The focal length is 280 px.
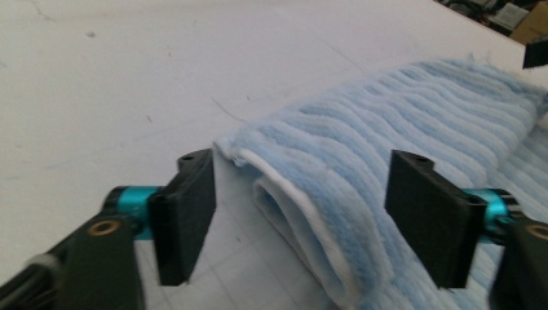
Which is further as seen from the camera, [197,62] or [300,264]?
[197,62]

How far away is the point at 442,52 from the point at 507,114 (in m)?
0.153

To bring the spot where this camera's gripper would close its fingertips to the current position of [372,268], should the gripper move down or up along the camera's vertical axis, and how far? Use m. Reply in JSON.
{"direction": "down", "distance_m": 0.030}

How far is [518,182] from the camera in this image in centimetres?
19.5

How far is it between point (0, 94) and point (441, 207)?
0.696ft

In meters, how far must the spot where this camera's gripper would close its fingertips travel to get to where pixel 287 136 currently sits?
0.040

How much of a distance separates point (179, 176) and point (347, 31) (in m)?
0.292

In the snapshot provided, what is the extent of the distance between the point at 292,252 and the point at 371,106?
118mm

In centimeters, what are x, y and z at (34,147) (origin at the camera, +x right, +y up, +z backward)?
(-11.6, 0.3, -13.4)

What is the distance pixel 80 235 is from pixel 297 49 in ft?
0.775

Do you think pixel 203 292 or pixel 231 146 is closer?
pixel 203 292

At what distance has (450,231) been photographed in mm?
70

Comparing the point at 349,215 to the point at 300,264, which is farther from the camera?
the point at 300,264

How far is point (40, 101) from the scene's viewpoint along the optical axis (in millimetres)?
154

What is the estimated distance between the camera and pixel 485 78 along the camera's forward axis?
0.231 m

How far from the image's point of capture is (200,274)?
4.43 inches

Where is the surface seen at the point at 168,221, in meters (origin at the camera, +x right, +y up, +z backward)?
(-0.026, -0.016, -0.069)

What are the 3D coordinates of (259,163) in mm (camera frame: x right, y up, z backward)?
(-6, -3, -106)

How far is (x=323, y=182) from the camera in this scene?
0.104 meters

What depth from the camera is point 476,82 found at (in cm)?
23.0

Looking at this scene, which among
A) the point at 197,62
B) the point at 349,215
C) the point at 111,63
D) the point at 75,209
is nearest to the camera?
the point at 349,215

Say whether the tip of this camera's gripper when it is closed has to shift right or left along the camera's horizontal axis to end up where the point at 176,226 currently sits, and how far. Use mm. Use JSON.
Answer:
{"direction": "left", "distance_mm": 34}

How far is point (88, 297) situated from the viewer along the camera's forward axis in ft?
0.148

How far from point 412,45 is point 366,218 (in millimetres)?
299

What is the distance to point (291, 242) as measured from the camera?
0.129m

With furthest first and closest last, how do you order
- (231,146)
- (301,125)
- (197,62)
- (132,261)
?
(197,62) → (301,125) → (231,146) → (132,261)

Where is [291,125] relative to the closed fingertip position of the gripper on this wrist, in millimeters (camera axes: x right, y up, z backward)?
(1, 25, -53)
